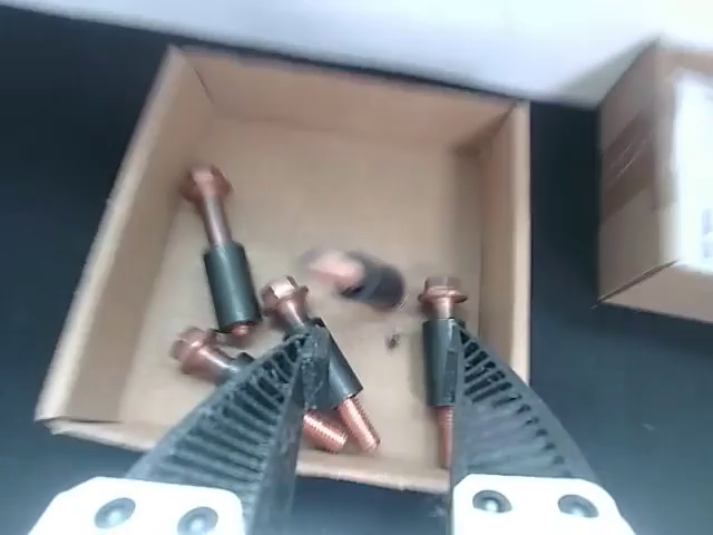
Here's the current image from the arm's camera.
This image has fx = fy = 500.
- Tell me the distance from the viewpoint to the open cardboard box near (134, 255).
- approximately 20.6 cm
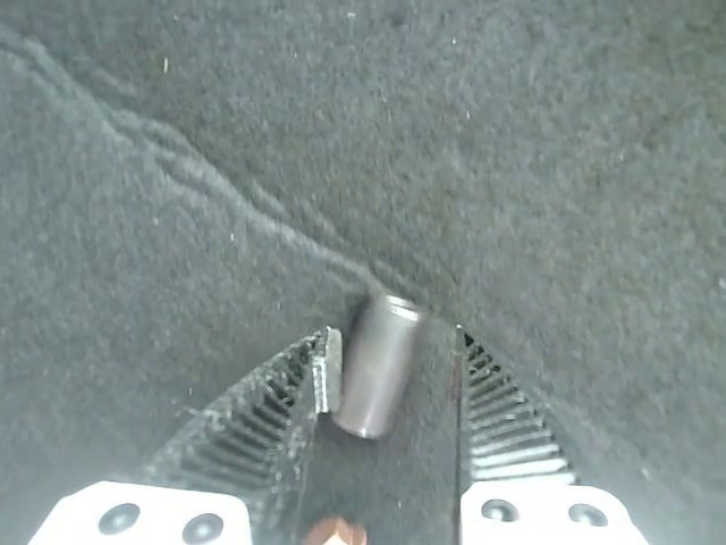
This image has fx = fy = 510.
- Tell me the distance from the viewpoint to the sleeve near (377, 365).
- approximately 14.0 cm
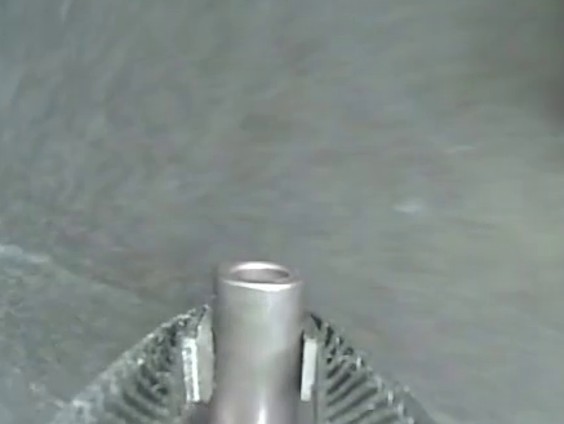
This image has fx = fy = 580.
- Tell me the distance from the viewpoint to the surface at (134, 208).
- approximately 16.2 cm
